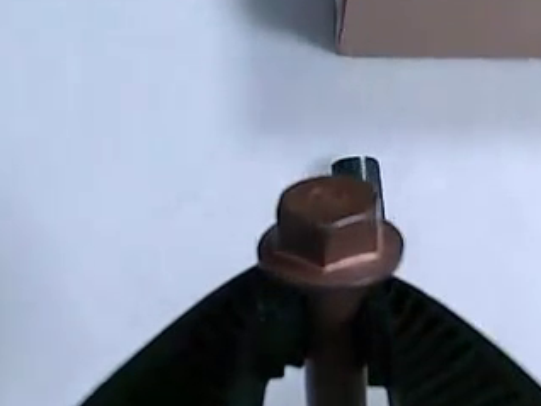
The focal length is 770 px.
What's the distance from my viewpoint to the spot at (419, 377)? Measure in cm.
Approx. 10.0 centimeters.
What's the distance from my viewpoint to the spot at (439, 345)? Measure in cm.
Approx. 10.5 centimeters.
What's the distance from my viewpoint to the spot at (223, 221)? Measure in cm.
Approx. 29.1 centimeters.
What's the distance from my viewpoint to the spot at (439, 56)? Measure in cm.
Approx. 31.0 centimeters.
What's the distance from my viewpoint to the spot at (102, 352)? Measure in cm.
Approx. 27.7 centimeters.
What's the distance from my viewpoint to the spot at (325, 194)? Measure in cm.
Approx. 12.1 centimeters.
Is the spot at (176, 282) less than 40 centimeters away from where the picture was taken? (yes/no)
Yes.
